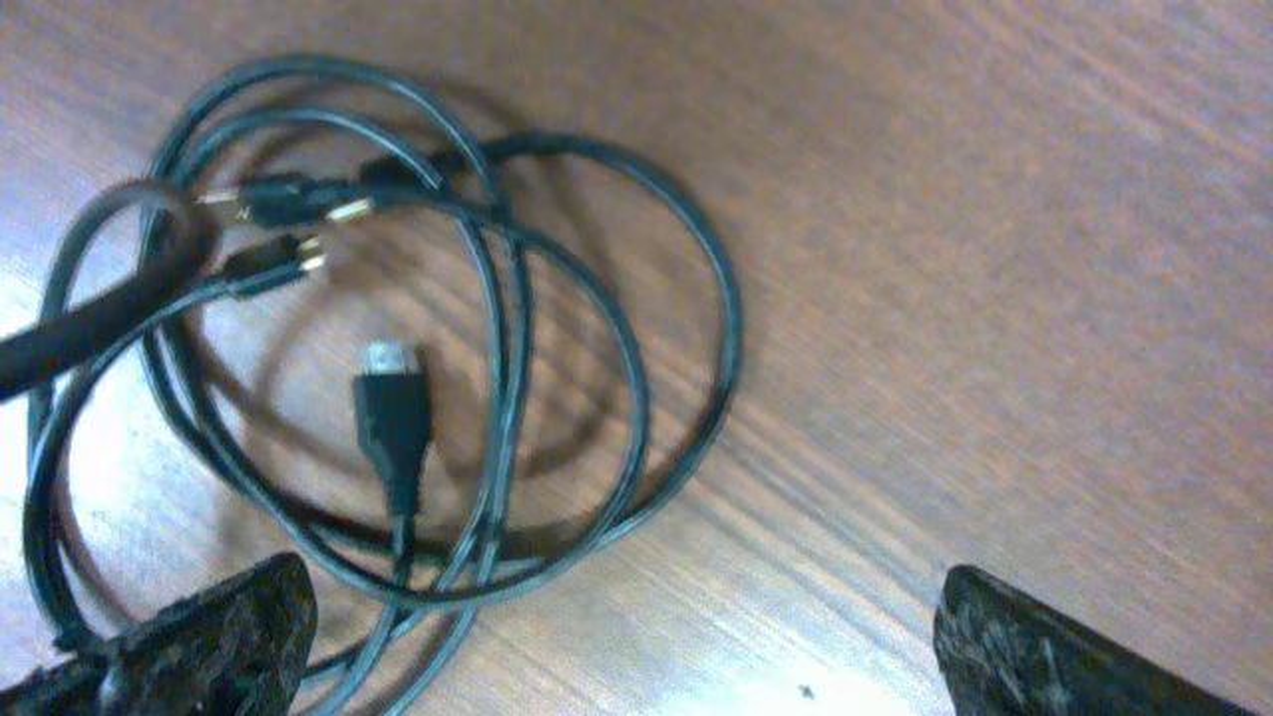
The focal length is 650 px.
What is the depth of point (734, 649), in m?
0.198
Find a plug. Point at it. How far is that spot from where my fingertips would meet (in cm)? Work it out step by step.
Where the fingertips would meet: at (629, 593), depth ≈ 9.5 cm
Plug: at (390, 386), depth ≈ 19.0 cm
Ahead = object depth − fingertip depth = 19.0 − 9.5 = 9.5 cm
Right of the fingertips ≈ -7.1 cm
Down from the fingertips ≈ -2.6 cm
Distance = √(ahead² + right² + down²) = √(9.5² + (-7.1)² + (-2.6)²) = 12.1 cm
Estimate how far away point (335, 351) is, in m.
0.204
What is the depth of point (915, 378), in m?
0.195
